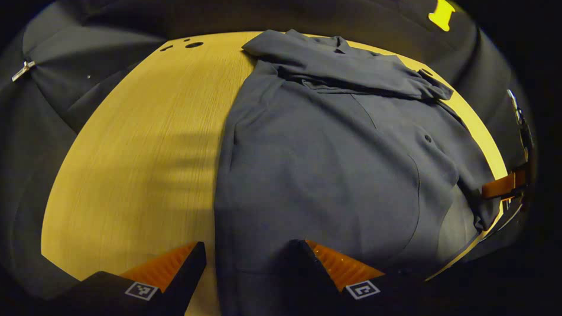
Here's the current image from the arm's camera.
Is the spot at pixel (x=237, y=284) more in the foreground than the spot at pixel (x=178, y=116)?
Options: Yes | No
Yes

